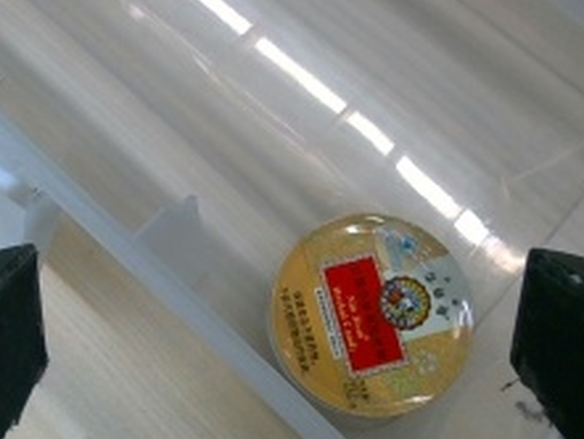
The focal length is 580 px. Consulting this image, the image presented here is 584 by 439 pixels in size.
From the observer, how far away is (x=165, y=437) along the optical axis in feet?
0.676

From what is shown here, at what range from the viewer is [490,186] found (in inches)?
9.58

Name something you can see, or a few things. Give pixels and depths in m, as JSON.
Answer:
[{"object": "small round jar", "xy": [371, 313], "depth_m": 0.197}]

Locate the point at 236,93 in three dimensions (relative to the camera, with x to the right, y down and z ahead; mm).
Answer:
(-24, -53, 243)

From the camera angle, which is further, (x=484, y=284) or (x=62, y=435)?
(x=484, y=284)

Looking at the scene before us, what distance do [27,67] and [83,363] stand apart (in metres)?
0.128

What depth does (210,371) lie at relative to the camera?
0.214 m

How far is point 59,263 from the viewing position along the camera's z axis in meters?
0.218

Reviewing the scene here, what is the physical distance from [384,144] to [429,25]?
0.060 m

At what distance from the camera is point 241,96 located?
243mm

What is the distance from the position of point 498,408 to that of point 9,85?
235mm

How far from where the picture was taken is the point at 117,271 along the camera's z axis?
0.220 metres

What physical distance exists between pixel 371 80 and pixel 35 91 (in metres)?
0.143

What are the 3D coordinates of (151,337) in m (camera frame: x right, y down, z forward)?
(-0.054, 0.045, 0.215)

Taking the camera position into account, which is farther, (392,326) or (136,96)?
(136,96)

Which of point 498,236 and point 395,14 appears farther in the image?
point 395,14

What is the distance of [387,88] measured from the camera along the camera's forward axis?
0.250 meters

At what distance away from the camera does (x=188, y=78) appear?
0.243 meters
